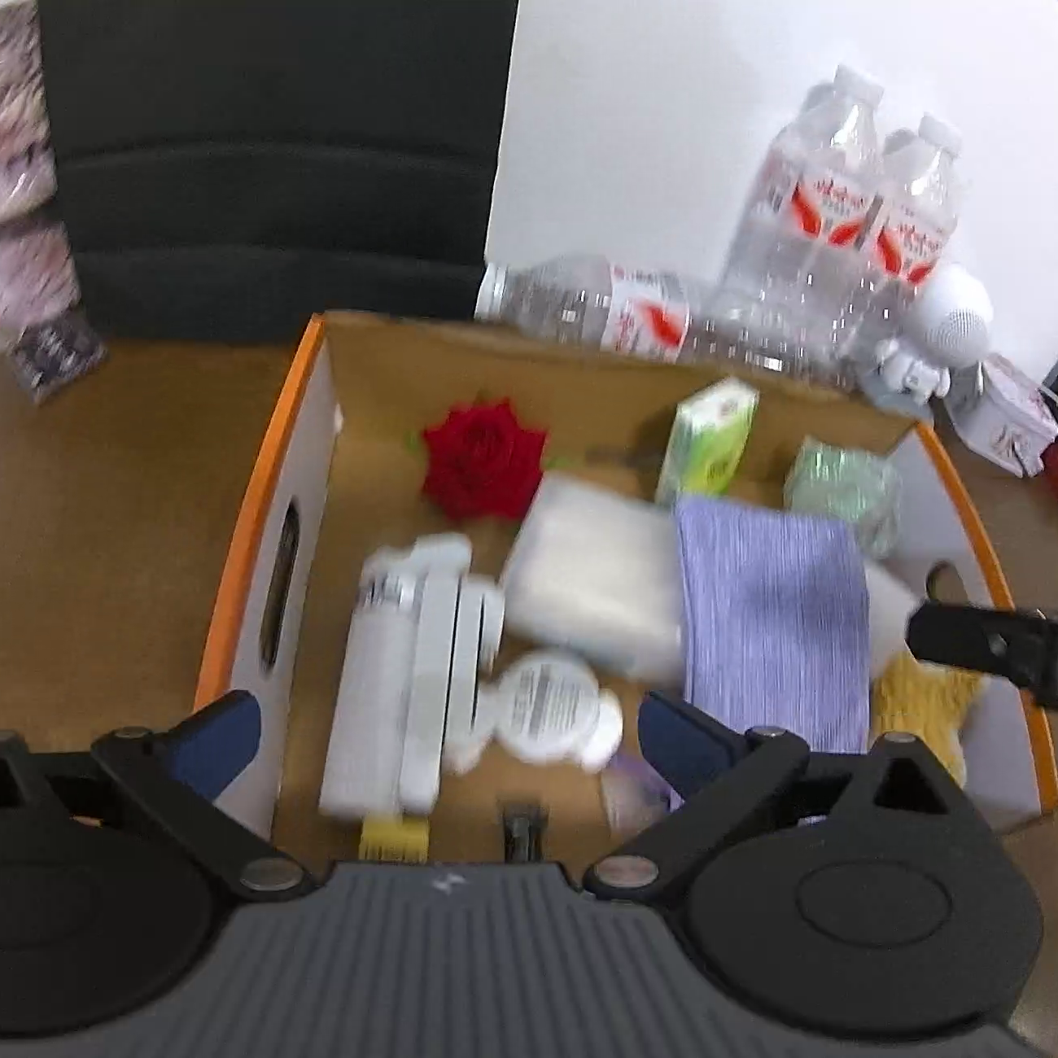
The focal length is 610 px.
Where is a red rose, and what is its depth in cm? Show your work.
Location: (483, 468)
Edge pixels: (483, 401), (485, 519)
Size in pixels = √((485 - 483)² + (519 - 401)²) = 118 px
Physical size ≈ 5.3 cm
Distance from the camera = focal length · physical size / size in pixels = 610 · 5.3 / 118 = 27.4 cm
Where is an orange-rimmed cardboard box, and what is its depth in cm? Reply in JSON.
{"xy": [247, 561], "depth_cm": 17.8}
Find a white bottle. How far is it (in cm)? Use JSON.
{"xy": [373, 692], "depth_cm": 20.0}
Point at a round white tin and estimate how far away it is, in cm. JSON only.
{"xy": [548, 704], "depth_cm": 21.4}
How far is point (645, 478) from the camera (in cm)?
30.0
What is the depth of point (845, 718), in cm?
19.7
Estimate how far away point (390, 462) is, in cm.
29.2
